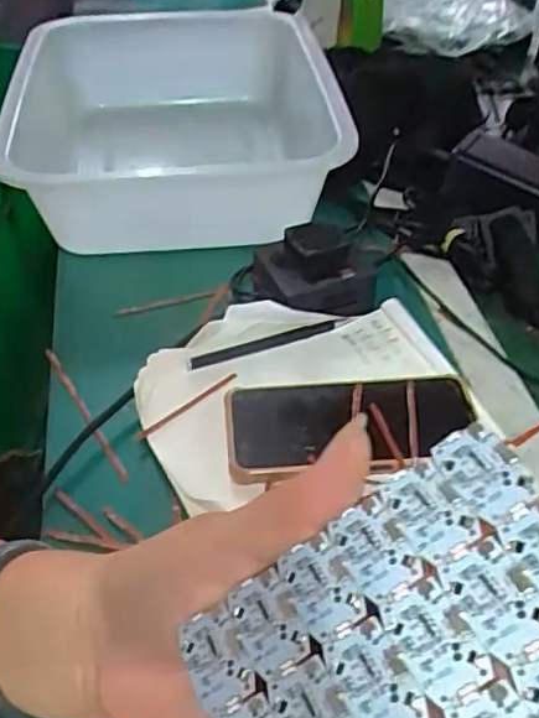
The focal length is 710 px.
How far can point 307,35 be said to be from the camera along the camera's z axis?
0.890m

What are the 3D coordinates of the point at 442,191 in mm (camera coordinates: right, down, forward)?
(162, -156, 692)

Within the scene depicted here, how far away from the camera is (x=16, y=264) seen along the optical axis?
972mm

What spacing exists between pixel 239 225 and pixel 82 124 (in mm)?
357

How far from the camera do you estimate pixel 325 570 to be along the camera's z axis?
0.631 ft

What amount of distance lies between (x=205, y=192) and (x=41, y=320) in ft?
1.045

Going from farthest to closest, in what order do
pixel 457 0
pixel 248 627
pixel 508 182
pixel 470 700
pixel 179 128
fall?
pixel 457 0, pixel 179 128, pixel 508 182, pixel 248 627, pixel 470 700

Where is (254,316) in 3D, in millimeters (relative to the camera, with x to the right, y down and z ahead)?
(-11, -31, 528)

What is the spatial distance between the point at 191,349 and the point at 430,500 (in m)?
0.339

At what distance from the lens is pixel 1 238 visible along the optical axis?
934 mm

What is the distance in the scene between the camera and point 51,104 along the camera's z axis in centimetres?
87.2

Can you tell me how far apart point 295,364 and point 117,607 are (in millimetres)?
339

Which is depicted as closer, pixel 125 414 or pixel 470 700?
pixel 470 700

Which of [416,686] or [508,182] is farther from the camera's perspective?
[508,182]

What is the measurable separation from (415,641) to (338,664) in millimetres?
21

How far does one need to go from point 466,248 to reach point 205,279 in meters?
0.234

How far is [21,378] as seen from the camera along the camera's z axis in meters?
0.815

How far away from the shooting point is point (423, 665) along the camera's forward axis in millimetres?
165

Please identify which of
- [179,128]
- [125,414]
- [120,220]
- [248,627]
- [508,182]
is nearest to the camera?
[248,627]

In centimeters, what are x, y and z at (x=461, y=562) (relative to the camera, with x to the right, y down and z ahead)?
(4.8, 5.1, 17.6)

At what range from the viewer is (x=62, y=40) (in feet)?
2.604

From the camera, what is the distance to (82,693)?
228 mm

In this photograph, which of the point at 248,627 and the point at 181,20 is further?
the point at 181,20
